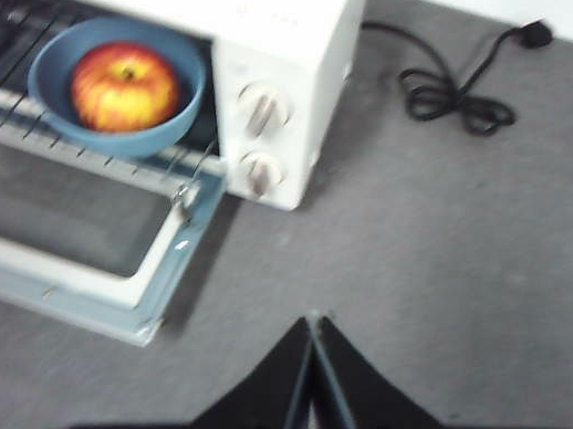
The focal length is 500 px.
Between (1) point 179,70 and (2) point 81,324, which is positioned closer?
(1) point 179,70

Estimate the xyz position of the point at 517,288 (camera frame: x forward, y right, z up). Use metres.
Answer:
(0.466, 0.221, -0.071)

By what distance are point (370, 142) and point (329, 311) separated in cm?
20.4

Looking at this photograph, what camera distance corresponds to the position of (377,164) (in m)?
0.531

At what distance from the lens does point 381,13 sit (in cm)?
66.2

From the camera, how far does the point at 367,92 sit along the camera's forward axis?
585 millimetres

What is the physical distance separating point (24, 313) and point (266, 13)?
0.308 metres

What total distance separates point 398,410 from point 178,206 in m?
0.377

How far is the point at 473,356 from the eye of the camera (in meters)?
0.428

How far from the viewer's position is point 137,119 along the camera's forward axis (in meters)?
0.371

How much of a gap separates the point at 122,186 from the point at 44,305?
0.466 feet

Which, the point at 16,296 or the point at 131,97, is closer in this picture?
the point at 131,97

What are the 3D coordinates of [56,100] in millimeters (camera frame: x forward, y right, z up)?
(389, -171, 85)

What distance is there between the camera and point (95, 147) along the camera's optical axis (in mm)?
363

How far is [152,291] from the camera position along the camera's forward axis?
1.325ft

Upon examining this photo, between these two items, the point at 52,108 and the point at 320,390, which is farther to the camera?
the point at 52,108

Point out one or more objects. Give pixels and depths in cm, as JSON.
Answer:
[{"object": "oven", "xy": [285, 25], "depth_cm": 31.9}, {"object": "open door", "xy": [86, 280], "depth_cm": 40.3}, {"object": "apple", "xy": [124, 85], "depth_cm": 36.8}, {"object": "bowl", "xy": [168, 118], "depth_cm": 38.5}]

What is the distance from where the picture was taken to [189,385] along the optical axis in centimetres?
40.1
